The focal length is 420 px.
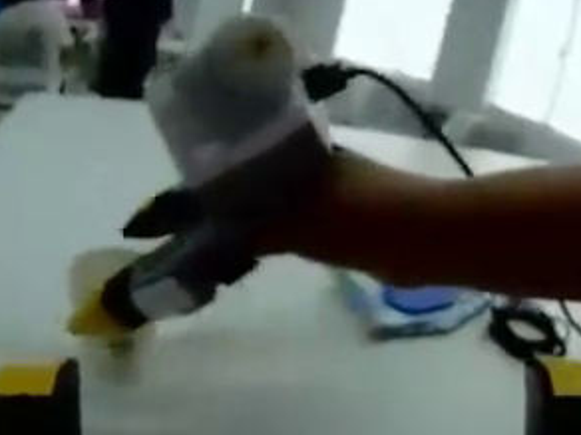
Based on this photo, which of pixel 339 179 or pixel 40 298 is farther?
pixel 40 298

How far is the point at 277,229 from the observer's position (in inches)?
7.68

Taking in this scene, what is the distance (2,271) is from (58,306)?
0.081 m

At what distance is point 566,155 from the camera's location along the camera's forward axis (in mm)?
2320

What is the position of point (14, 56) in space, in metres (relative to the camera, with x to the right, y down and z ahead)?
(-1.639, -0.914, 1.973)

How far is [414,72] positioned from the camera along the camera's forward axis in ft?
11.924

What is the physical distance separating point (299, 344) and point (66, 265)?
24.5 centimetres

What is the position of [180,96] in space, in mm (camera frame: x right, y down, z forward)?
(-47, -51, 169)

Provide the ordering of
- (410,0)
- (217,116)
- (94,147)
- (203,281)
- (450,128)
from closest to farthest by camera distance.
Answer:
1. (217,116)
2. (203,281)
3. (94,147)
4. (450,128)
5. (410,0)

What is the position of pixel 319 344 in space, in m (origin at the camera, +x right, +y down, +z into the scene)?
(0.026, 0.119, 0.381)

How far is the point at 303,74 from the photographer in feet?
0.588

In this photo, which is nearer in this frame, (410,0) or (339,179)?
(339,179)

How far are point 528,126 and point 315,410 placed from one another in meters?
2.909

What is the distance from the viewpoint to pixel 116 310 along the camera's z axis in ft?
0.671

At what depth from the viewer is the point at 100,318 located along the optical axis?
20.8 cm

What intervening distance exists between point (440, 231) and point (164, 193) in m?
0.193

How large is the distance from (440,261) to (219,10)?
6.030 meters

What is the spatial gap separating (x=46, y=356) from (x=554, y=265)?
0.336 m

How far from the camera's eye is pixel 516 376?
375 mm

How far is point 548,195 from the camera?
0.500 ft

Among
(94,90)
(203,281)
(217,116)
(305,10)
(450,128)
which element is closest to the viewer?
(217,116)

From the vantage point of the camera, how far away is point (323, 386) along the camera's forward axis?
330 mm

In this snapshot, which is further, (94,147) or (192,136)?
(94,147)
